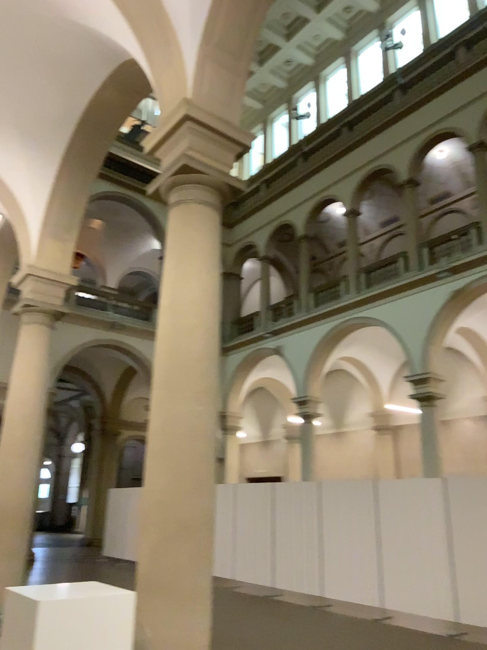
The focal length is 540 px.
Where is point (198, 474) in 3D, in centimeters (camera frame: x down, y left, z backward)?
(107, 33, -384)

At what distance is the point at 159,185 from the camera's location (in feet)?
15.4

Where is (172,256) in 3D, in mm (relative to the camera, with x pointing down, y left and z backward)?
(-539, 582, -4391)

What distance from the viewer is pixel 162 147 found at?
485cm

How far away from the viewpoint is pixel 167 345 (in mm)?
4121

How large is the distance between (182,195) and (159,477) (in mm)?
2276

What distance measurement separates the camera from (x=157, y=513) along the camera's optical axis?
12.2 feet

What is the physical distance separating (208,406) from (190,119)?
2.52 m

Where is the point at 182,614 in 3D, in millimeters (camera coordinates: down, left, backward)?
(1914, 407, -3576)

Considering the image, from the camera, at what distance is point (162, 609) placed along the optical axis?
11.6 ft

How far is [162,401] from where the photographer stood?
3.97m

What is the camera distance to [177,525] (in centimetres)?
370

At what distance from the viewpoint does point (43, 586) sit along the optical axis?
324 cm

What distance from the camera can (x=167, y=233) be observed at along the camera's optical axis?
4.48 meters
